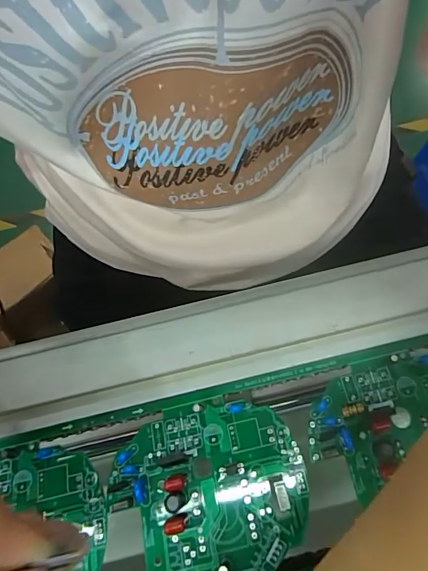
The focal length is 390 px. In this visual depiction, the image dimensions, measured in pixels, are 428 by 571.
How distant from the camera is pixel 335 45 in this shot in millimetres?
173

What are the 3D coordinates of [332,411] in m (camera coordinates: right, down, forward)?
(0.063, 0.067, 0.206)

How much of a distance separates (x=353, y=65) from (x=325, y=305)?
12.3 centimetres

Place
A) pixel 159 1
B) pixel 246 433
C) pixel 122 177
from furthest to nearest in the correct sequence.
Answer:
pixel 122 177 → pixel 246 433 → pixel 159 1

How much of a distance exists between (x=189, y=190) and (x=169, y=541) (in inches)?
7.20

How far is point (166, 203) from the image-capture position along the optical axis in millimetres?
245

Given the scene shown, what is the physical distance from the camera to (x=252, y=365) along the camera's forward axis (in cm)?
21.0

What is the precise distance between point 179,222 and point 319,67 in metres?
0.131

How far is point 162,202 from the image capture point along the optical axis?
24.5 centimetres

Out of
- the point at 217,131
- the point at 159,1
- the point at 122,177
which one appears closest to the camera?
the point at 159,1

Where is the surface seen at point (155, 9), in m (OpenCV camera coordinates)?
(-0.025, -0.117, 0.160)

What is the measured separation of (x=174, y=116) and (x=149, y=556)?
0.217 metres

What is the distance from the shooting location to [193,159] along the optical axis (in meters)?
0.205

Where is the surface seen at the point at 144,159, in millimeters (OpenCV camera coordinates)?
(-40, -74, 224)

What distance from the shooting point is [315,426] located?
0.668 feet

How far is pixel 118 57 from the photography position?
178 millimetres

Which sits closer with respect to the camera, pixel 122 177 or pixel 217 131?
pixel 217 131

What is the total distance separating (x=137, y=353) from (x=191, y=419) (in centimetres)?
4.7

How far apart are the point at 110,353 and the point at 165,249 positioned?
8.8 centimetres

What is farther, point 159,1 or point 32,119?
point 32,119

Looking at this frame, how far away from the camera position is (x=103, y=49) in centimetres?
17.1

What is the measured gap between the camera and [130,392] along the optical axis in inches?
8.44
